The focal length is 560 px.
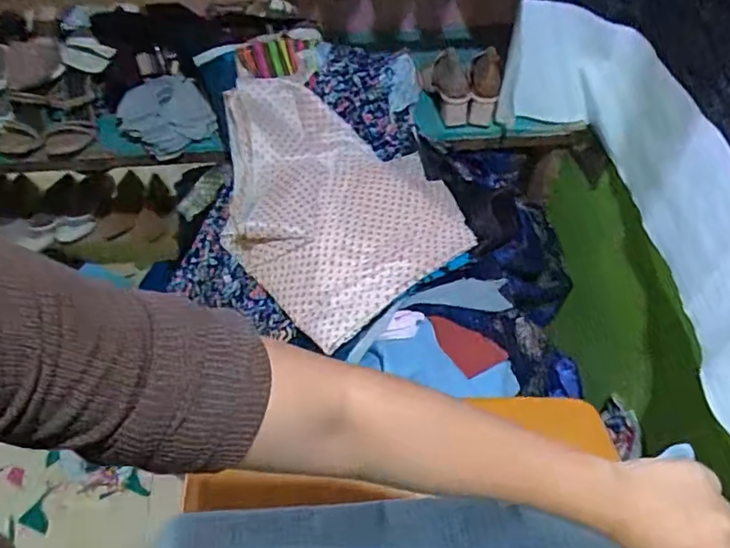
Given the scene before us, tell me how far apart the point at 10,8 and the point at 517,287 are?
1168 mm

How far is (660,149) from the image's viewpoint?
3.174 feet

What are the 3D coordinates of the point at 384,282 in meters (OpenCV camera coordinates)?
(0.030, 0.013, 0.842)

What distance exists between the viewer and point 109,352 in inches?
8.97

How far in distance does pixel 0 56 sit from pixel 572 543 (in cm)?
130.0

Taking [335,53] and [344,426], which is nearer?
[344,426]

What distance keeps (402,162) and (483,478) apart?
0.745 meters

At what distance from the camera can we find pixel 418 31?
1287 mm

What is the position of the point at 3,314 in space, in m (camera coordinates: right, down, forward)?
(-0.128, 0.014, 0.196)

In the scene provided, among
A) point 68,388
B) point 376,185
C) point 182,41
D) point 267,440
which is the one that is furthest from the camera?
point 182,41

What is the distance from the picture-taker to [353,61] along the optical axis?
1.004 metres

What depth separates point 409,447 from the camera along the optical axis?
0.325 meters

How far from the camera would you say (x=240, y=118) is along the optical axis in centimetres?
105.4

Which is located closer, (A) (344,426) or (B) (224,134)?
(A) (344,426)

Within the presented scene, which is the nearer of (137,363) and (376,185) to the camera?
(137,363)

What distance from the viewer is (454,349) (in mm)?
842

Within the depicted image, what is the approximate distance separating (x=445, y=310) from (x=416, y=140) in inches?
14.60

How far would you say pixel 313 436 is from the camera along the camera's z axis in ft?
1.018

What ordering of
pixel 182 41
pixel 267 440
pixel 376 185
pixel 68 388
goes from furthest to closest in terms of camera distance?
pixel 182 41
pixel 376 185
pixel 267 440
pixel 68 388

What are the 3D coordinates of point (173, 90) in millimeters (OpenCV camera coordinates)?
(-394, -375, 1141)

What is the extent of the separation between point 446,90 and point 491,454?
0.951m

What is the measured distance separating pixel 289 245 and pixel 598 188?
2.205 feet

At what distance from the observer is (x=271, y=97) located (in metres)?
1.000
